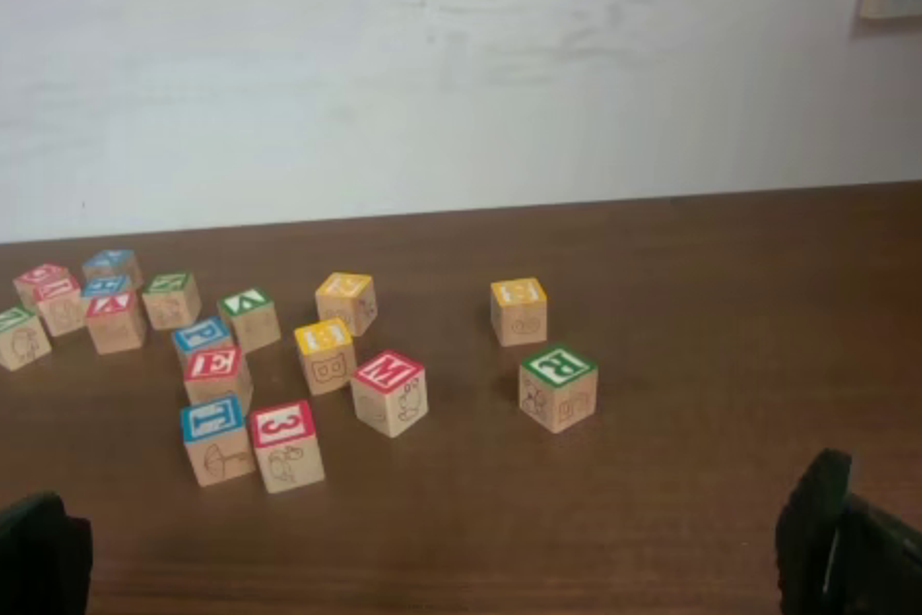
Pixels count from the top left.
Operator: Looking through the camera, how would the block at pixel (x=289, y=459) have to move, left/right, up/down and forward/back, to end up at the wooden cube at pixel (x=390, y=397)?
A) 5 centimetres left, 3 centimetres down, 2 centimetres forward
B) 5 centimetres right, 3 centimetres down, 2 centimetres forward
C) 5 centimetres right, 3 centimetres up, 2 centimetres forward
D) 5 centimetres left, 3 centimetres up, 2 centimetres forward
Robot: C
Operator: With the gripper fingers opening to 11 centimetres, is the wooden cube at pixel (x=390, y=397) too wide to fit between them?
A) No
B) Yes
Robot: A
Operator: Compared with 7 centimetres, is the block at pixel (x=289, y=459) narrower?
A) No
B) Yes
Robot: B
